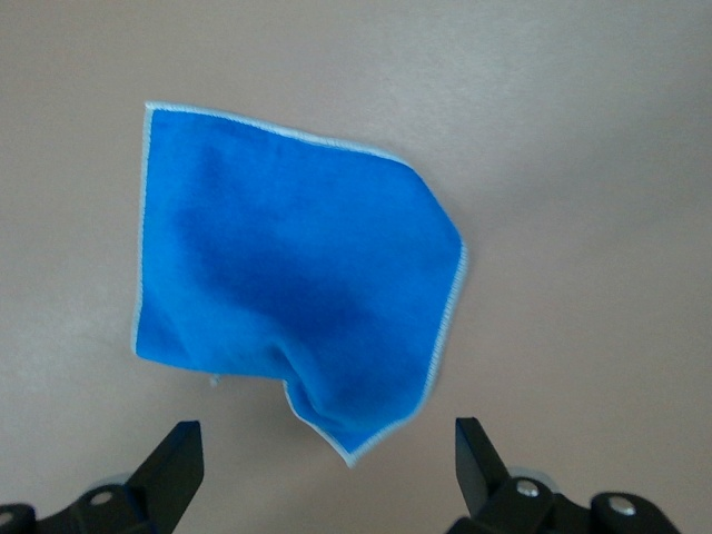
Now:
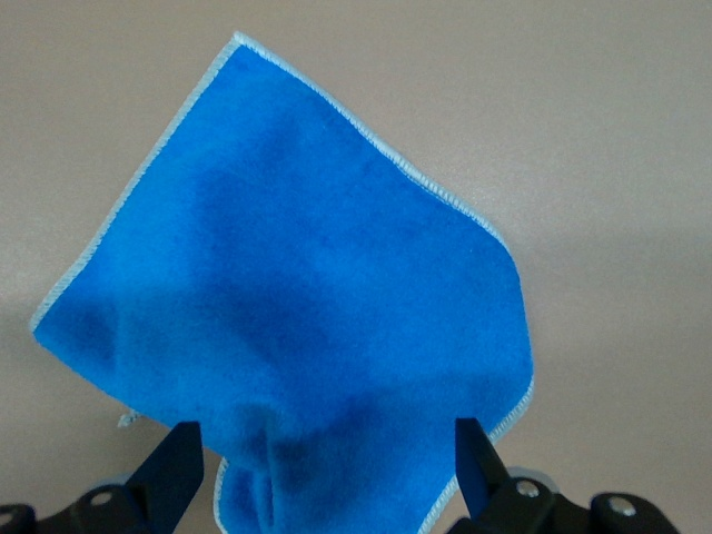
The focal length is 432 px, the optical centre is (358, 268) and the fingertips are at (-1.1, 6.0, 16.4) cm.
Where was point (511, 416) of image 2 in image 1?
[457, 277]
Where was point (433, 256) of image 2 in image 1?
[351, 193]
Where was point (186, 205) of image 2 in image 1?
[173, 242]
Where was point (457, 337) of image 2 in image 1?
[396, 240]
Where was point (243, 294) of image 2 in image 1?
[235, 280]
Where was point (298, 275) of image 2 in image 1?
[270, 248]
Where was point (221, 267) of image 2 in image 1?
[214, 269]
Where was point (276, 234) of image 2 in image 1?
[241, 229]
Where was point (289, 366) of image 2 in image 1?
[284, 310]
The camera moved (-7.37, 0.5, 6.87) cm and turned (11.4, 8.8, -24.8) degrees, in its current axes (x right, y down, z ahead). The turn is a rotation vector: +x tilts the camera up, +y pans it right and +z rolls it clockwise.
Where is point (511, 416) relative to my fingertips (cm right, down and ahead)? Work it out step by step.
In image 1: (457, 277)
Lens distortion: small
With the camera's turn undone = (457, 277) rotated by (-11.4, -8.8, 24.8) degrees = (361, 388)
Parallax in x = 361 - 511 = -150 px
Pixels from centre = 361 - 358 = 3 px
Depth = (focal length · move right - pixels from centre · move ahead) / parallax = (432 · (-7.37) - 3 · 6.87) / (-150) = (-3183.84 - 20.61) / (-150) = -3204.45 / (-150) = 21.4 cm
Right of the camera = (x - centre x) · depth / focal length = (511 - 358) · 21.4 / 432 = 7.6 cm
Down from the camera = (y - centre y) · depth / focal length = (416 - 268) · 21.4 / 432 = 7.3 cm
Offset = (right, down, depth) - fingertips = (7.6, 7.3, 21.4) - (-1.1, 6.0, 16.4) = (8.7, 1.3, 5.0) cm
Between the fingers? no
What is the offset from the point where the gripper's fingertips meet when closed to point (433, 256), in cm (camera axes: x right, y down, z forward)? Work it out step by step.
In image 1: (351, 193)
Lens distortion: small
With the camera's turn undone = (351, 193) rotated by (-11.4, -8.8, 24.8) degrees = (300, 267)
Parallax in x = 300 - 433 = -133 px
Pixels from centre = 300 - 358 = -58 px
Depth = (focal length · move right - pixels from centre · move ahead) / parallax = (432 · (-7.37) - (-58) · 6.87) / (-133) = (-3183.84 - (-398.46)) / (-133) = -2785.38 / (-133) = 20.9 cm
Right of the camera = (x - centre x) · depth / focal length = (433 - 358) · 20.9 / 432 = 3.6 cm
Down from the camera = (y - centre y) · depth / focal length = (256 - 268) · 20.9 / 432 = -0.6 cm
Offset = (right, down, depth) - fingertips = (3.6, -0.6, 20.9) - (-1.1, 6.0, 16.4) = (4.7, -6.6, 4.5) cm
Between the fingers? no
